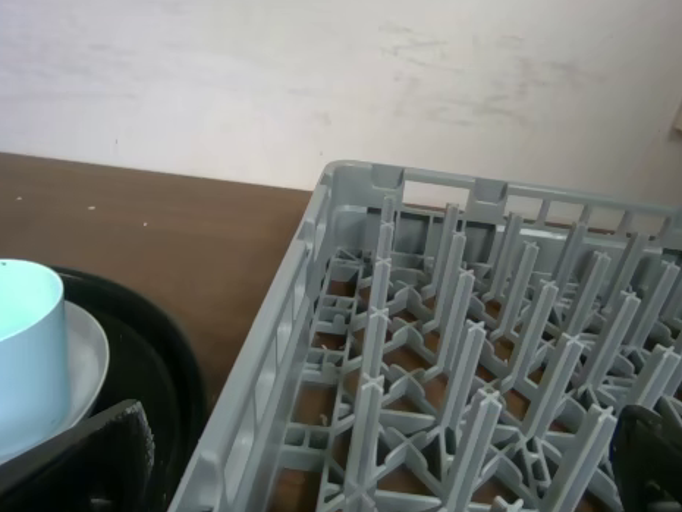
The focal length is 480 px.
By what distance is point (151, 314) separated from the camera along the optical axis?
1.164ft

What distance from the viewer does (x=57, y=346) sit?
0.248 m

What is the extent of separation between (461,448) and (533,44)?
0.461 m

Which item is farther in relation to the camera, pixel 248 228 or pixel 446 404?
pixel 248 228

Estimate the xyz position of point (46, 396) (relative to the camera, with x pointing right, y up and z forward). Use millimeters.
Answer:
(-149, -71, 251)

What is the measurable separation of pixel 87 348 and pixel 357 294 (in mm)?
202

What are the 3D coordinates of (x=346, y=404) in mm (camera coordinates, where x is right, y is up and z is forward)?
(4, -94, 302)

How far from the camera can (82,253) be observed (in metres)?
0.458

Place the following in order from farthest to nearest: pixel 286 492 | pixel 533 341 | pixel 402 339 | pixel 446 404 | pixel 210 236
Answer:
pixel 210 236
pixel 402 339
pixel 533 341
pixel 446 404
pixel 286 492

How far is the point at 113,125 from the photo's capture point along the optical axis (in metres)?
0.614

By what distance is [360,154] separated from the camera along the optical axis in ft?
1.956

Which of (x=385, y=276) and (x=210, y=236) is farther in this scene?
(x=210, y=236)

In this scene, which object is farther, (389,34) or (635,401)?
(389,34)

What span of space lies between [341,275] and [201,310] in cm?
12.4

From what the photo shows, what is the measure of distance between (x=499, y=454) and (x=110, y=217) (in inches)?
17.66

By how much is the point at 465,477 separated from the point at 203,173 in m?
0.514

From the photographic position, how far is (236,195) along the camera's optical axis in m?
0.597

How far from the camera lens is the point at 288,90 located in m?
0.568

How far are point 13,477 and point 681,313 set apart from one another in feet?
1.611

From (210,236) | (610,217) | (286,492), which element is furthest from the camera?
(210,236)

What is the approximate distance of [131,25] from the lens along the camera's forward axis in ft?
1.812

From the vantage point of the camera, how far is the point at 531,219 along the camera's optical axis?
18.20 inches

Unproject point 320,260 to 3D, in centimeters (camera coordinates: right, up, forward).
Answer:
(-1.5, -0.3, 37.4)
